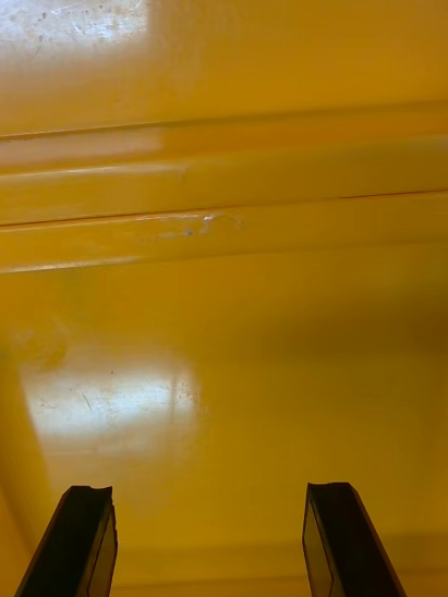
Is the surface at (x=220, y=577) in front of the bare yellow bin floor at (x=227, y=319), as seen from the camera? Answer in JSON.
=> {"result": false}
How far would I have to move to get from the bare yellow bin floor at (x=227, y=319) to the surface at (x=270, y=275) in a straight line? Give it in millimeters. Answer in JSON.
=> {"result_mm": 31}
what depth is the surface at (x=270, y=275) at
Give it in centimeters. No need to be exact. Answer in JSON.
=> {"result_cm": 20}
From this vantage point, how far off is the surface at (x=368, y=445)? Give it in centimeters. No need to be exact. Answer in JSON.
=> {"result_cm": 25}
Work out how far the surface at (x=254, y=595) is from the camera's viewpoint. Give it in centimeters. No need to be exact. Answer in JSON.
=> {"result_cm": 30}
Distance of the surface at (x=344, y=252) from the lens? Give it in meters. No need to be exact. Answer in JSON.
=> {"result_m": 0.20}
